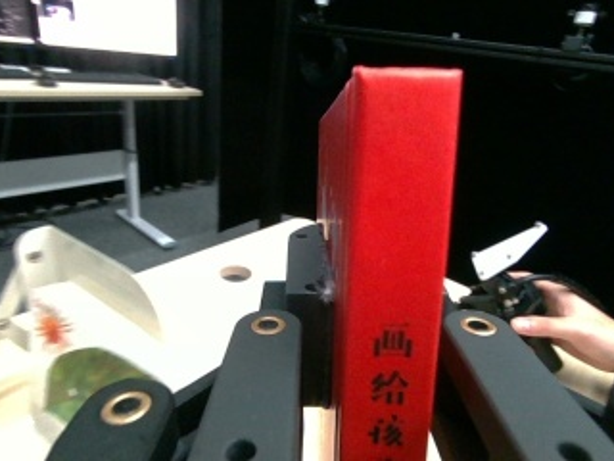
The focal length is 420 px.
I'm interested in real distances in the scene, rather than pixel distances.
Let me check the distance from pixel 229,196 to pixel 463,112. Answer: It's about 98 centimetres.
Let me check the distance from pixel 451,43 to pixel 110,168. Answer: It's about 171 centimetres.
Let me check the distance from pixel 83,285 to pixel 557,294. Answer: It's about 47 centimetres.
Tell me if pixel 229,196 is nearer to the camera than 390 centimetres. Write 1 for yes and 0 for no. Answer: 1
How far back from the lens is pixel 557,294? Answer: Roughly 46 centimetres.
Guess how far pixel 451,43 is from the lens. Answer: 126 centimetres.
